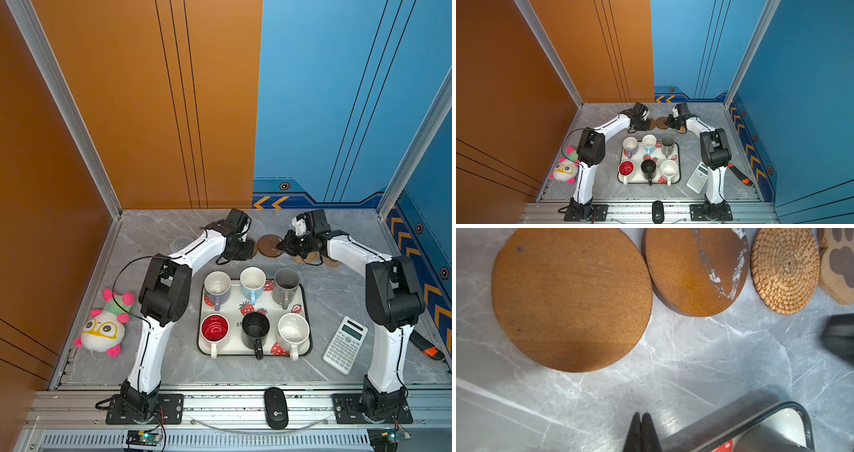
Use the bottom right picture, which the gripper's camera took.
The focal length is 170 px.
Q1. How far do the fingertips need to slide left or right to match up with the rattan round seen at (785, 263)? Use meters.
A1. Close to 0.167 m right.

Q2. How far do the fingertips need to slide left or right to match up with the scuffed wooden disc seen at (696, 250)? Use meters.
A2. Close to 0.050 m right.

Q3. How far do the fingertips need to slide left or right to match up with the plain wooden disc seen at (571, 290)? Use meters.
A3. Close to 0.049 m left.

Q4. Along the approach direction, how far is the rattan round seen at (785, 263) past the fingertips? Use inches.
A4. Roughly 5.5 in ahead of the tips.

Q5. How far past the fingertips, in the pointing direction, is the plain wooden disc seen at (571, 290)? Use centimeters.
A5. Around 5.9 cm forward.

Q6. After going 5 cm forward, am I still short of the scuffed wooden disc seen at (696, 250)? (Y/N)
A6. Y.

